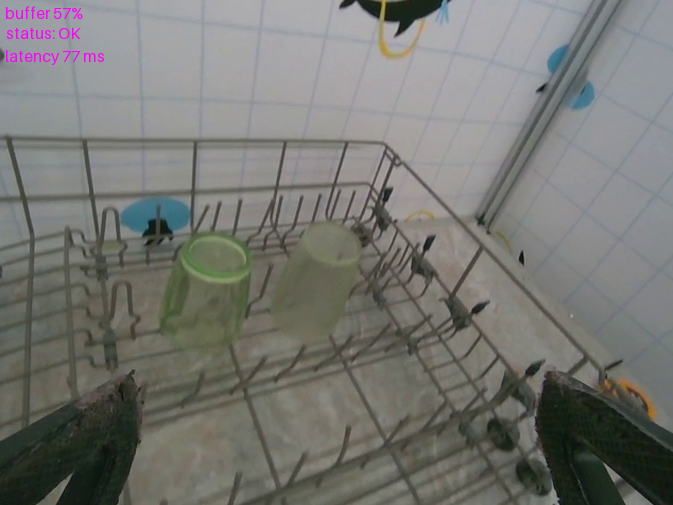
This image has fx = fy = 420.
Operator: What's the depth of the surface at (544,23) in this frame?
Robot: 24.5in
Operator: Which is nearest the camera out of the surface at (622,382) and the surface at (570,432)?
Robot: The surface at (570,432)
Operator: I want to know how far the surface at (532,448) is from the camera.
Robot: 17.8in
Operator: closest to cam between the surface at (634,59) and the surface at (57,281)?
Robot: The surface at (57,281)
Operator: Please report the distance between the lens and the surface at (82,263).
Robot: 19.5in
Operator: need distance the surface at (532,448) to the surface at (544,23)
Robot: 23.3in
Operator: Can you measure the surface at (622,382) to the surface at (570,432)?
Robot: 23.1in
